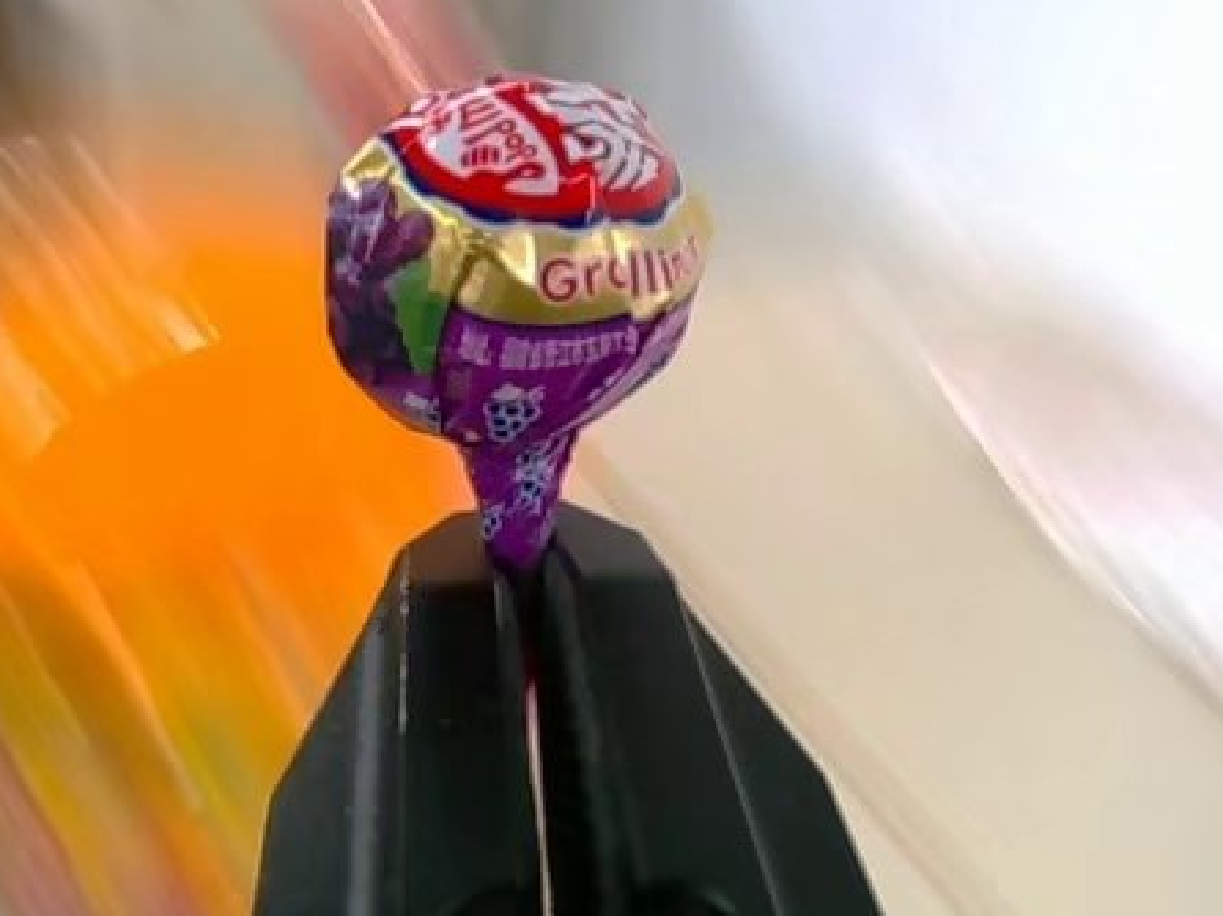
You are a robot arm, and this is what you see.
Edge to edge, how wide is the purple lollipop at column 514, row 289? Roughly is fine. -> 3 cm.
